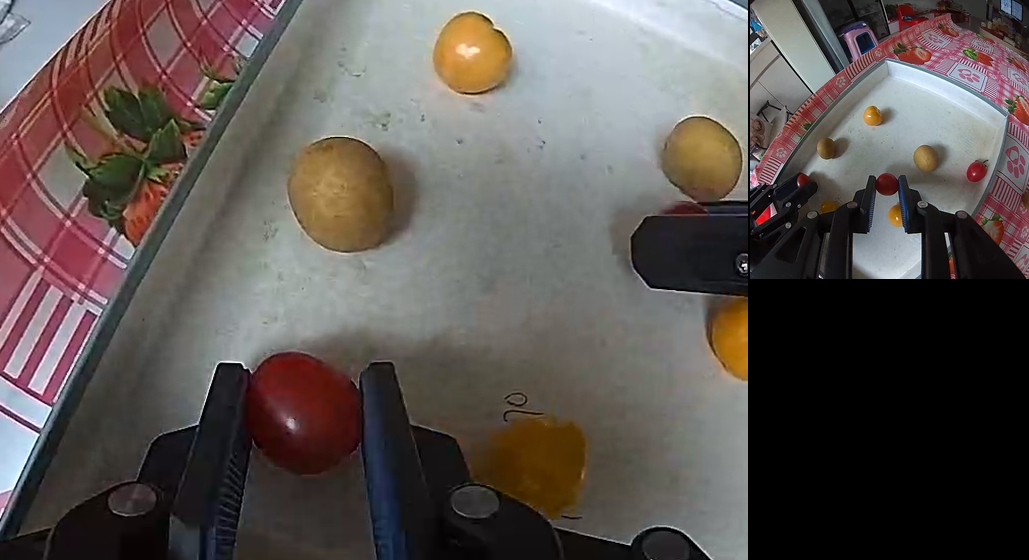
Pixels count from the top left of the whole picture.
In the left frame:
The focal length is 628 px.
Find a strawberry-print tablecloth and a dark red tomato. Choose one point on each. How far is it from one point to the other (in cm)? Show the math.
Strawberry-print tablecloth: at (18, 237), depth ~ 12.7 cm
Dark red tomato: at (303, 413), depth ~ 10.9 cm
Difference in the image plane ~ 7.0 cm
Depth difference = 12.7 - 10.9 = 1.8 cm
Total distance = sqrt(difference in the image plane**2 + depth difference**2) = sqrt(7.0**2 + 1.8**2) = 7.2 cm
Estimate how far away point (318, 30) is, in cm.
20.0
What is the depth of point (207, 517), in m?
0.072
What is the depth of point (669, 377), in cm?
14.4
